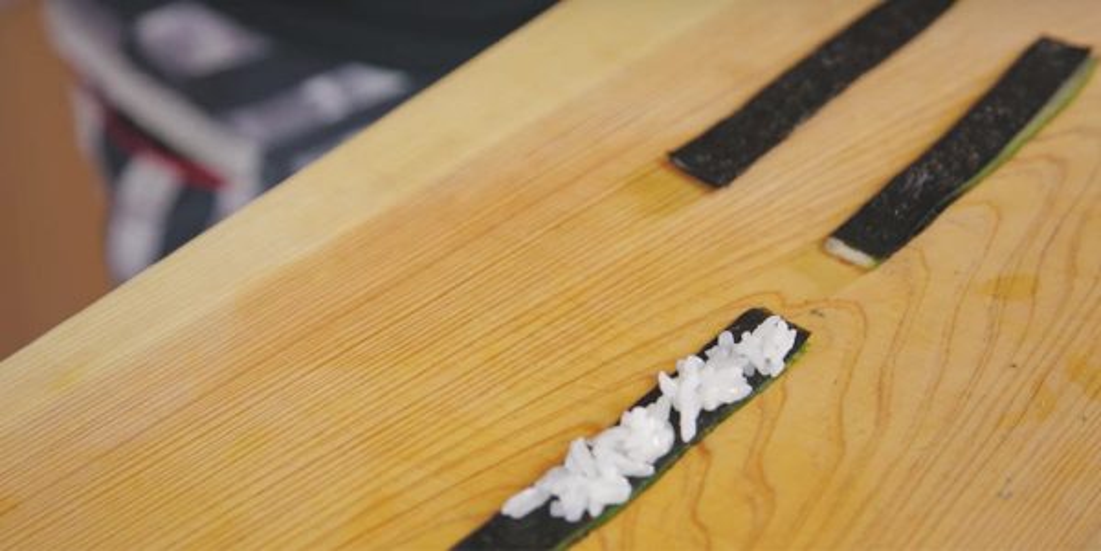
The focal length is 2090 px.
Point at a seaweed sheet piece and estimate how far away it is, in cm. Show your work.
Pixel: (966, 151)
Edges: (843, 258), (1087, 48)
Size in the image = sqrt((1087 - 843)^2 + (258 - 48)^2) = 322 px
True size: about 8.8 cm
Depth = focal length * true size / size in the image = 2090 * 8.8 / 322 = 57.1 cm
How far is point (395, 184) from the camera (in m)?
0.574
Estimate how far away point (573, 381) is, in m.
0.520
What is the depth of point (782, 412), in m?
0.509
